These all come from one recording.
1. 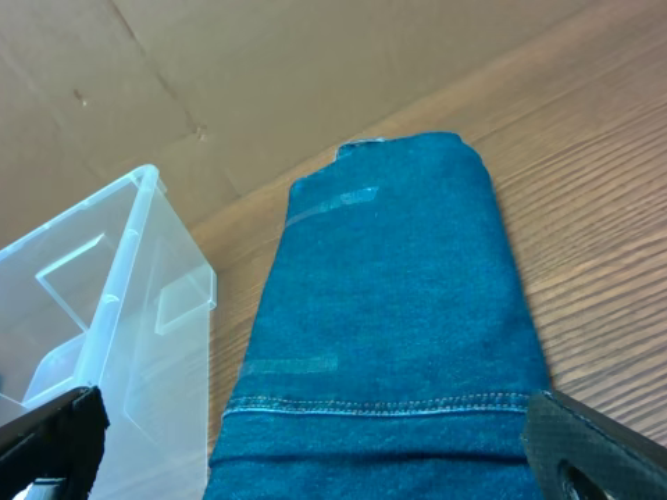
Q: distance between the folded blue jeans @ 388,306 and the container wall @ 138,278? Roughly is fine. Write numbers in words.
seventeen centimetres
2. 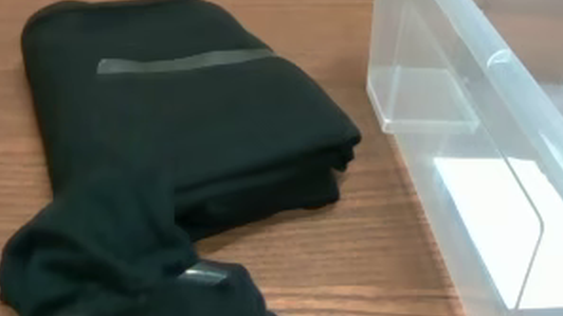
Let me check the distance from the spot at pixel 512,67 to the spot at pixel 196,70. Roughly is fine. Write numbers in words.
twenty-one centimetres
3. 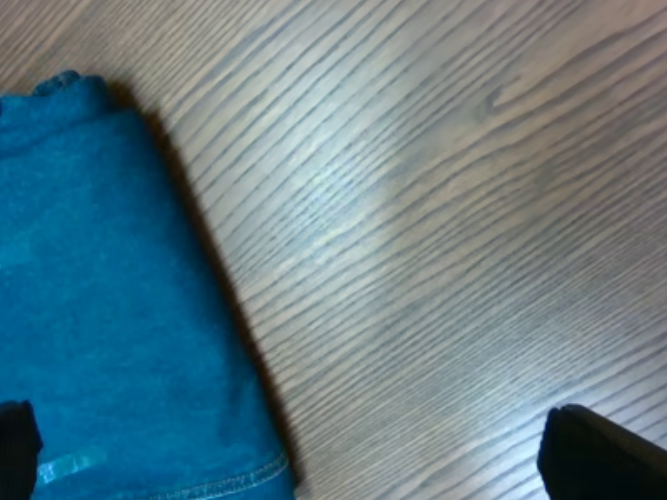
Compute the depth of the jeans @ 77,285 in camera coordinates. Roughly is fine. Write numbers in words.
thirty-one centimetres
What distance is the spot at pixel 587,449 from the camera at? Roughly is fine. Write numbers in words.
nine centimetres
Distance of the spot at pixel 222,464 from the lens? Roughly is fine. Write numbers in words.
thirty-four centimetres
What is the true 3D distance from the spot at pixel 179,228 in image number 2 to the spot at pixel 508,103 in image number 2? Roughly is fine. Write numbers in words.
fifteen centimetres
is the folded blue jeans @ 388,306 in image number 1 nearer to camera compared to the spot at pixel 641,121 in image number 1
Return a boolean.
true
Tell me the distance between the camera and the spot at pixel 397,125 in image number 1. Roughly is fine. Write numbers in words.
fifty-eight centimetres
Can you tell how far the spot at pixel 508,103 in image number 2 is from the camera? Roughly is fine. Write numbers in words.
twenty-one centimetres
